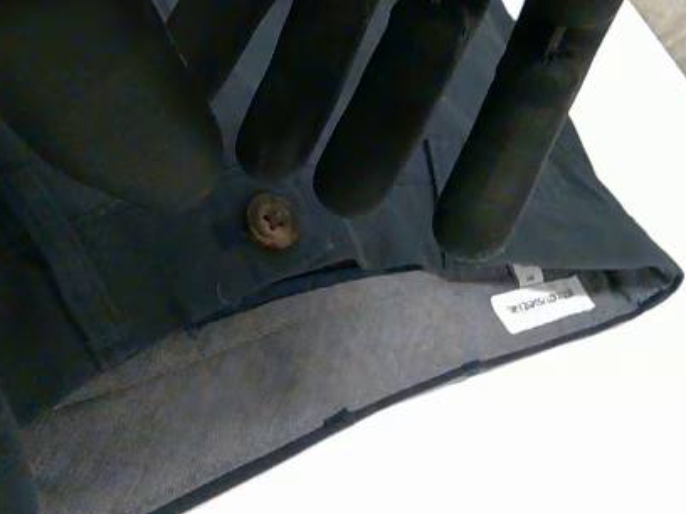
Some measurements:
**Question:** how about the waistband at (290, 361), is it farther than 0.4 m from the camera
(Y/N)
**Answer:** N

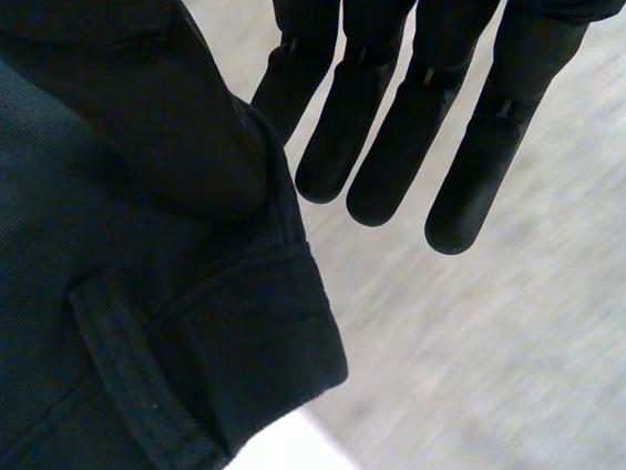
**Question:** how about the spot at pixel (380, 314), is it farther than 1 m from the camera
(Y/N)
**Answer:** N

